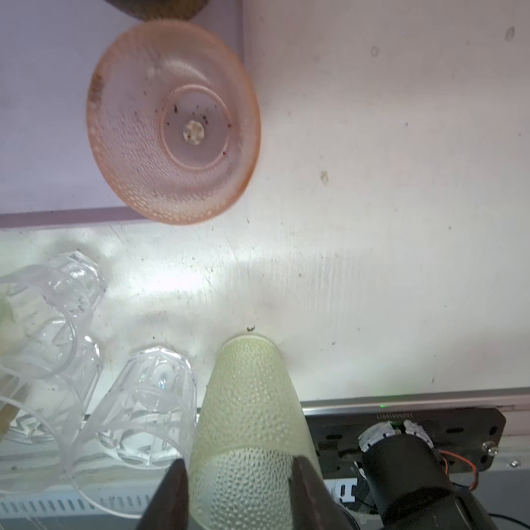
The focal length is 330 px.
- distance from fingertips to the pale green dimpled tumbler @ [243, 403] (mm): 102
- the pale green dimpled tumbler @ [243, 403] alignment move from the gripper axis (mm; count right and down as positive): [1, 57]
